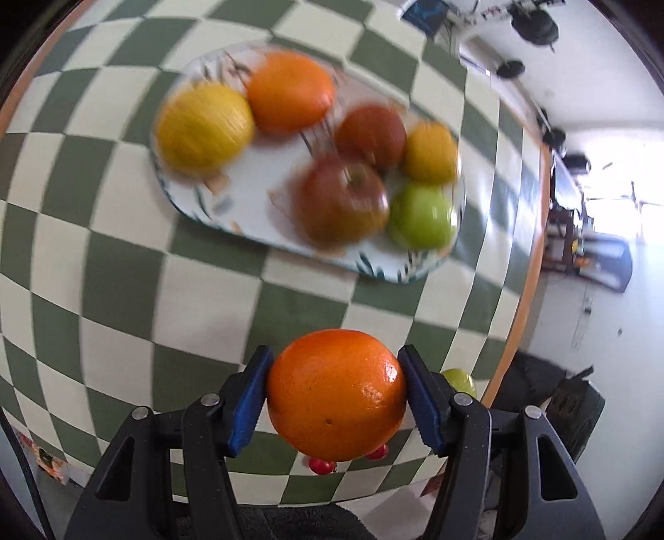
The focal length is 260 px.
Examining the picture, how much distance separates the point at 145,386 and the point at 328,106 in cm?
26.2

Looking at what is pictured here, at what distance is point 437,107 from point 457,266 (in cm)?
18.6

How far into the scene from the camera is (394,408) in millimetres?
86

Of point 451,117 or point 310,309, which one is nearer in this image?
point 310,309

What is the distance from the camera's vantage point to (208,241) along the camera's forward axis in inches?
6.68

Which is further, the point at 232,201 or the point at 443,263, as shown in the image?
the point at 443,263

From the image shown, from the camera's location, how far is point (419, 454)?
31.9cm

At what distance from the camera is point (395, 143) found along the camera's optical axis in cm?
14.9

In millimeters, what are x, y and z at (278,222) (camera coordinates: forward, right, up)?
(176, -40, 43)

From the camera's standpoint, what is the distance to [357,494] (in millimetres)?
290

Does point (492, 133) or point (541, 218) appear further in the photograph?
point (541, 218)

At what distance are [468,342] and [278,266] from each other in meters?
0.262

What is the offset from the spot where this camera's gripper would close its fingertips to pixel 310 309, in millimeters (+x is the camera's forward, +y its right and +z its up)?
(78, -19, 12)

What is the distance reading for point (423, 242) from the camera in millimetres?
180

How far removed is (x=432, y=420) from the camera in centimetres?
6.6

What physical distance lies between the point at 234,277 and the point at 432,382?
0.507 feet

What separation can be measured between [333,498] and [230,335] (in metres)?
0.298

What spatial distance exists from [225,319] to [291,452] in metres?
0.168

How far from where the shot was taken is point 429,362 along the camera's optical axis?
276 millimetres

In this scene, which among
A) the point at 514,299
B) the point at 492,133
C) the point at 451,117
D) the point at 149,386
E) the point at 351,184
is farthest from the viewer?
the point at 514,299

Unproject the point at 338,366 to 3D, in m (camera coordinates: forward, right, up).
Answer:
(0.085, 0.001, -0.030)

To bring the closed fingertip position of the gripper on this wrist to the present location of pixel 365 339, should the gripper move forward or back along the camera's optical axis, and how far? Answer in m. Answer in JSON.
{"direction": "back", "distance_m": 0.033}

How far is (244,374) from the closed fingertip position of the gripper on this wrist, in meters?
0.055

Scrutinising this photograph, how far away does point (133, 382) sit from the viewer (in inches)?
6.26

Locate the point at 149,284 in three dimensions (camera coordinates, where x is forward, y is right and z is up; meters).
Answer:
(0.156, -0.141, -0.002)

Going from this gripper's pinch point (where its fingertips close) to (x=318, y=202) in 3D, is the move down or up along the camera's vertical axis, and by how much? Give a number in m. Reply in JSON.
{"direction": "up", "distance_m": 0.081}

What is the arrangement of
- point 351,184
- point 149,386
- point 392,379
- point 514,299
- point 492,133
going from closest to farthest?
1. point 392,379
2. point 351,184
3. point 149,386
4. point 492,133
5. point 514,299
